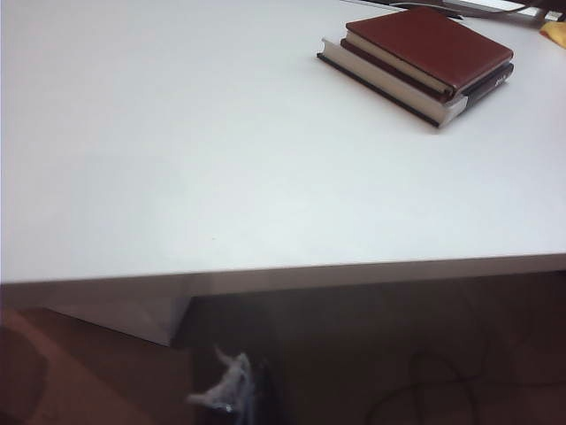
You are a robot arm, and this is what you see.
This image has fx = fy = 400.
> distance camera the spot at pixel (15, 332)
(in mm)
Maybe 909 mm.
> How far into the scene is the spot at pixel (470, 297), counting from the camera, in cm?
It's roughly 128.1 cm from the lens.
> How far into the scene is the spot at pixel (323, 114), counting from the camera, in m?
0.399 m from the camera.
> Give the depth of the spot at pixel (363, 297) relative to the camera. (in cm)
119.3 cm, roughly.
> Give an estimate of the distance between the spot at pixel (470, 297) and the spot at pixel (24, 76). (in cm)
I'd say 129.3 cm.
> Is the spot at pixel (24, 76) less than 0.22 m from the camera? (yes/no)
No.
